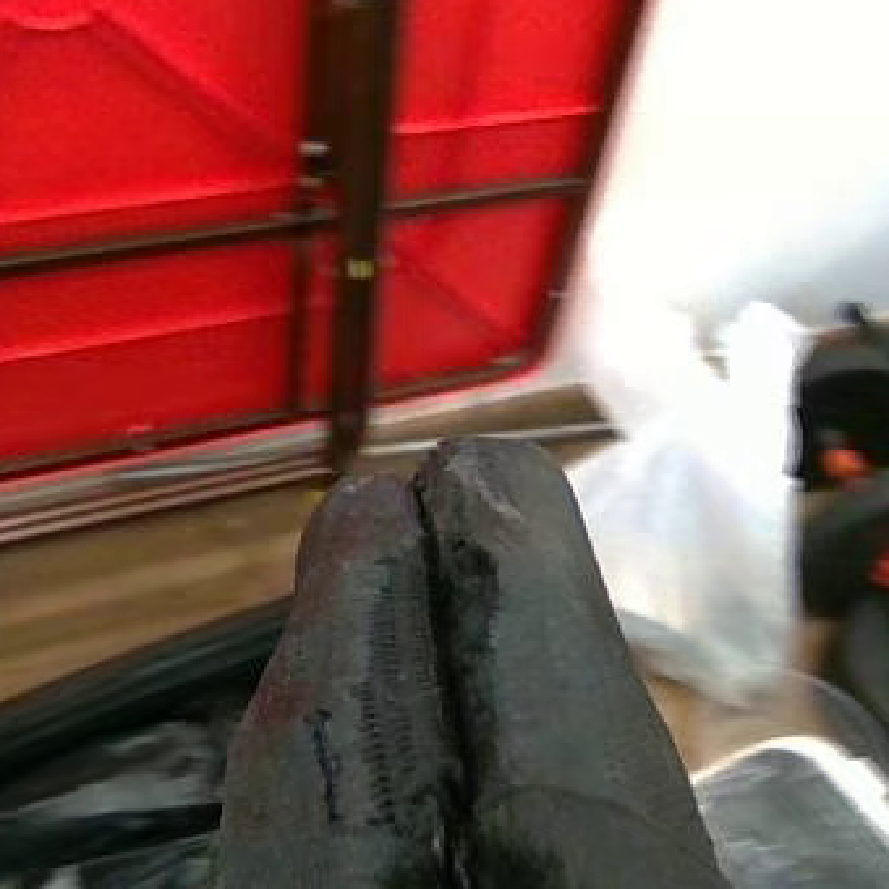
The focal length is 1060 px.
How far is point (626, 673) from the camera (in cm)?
7.3
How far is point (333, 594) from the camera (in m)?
0.07
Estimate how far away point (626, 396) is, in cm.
102.6
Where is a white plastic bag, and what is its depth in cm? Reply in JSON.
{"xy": [686, 505], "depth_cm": 99.3}
